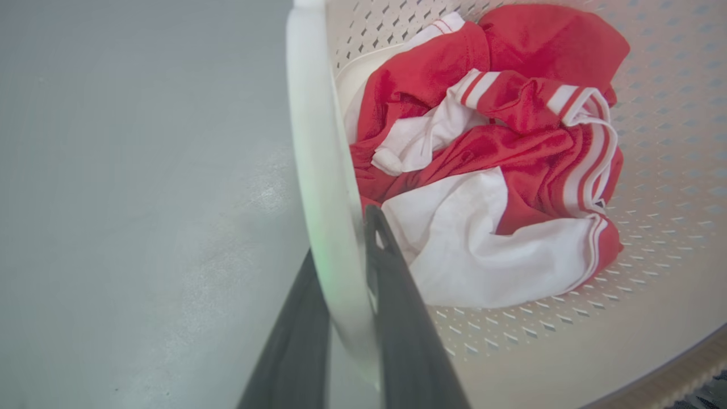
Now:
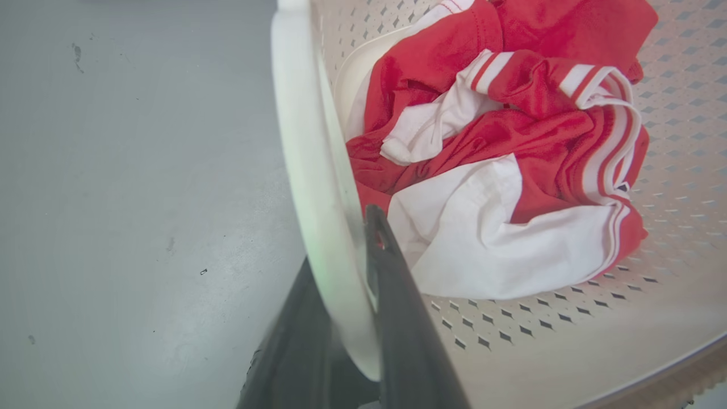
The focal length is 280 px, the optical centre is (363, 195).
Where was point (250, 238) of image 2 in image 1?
[157, 379]
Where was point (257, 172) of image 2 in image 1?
[157, 255]
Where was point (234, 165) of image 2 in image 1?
[114, 245]
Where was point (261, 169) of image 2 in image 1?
[164, 249]
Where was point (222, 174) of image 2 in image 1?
[94, 263]
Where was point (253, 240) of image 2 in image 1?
[161, 381]
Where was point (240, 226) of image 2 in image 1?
[136, 356]
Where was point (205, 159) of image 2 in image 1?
[59, 239]
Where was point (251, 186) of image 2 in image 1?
[149, 281]
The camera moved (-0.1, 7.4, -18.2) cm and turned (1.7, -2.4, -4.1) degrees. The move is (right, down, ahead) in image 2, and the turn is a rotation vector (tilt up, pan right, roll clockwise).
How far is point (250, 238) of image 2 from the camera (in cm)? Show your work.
Match in image 1: (157, 379)
Lens distortion: too large to triangulate
Depth: about 38.7 cm
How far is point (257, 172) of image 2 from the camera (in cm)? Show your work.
Match in image 1: (157, 255)
Lens distortion: small
Corrected for the turn = (157, 255) rotated by (-1.7, 2.4, 4.1) degrees = (169, 248)
Parallax in x = 169 - 257 = -88 px
Pixels from centre = 169 - 363 = -194 px
Depth = (focal length * move right - pixels from centre * move ahead) / parallax = (280 * (-0.1) - (-194) * (-18.2)) / (-88) = (-28 - 3530.8) / (-88) = -3558.8 / (-88) = 40.4 cm
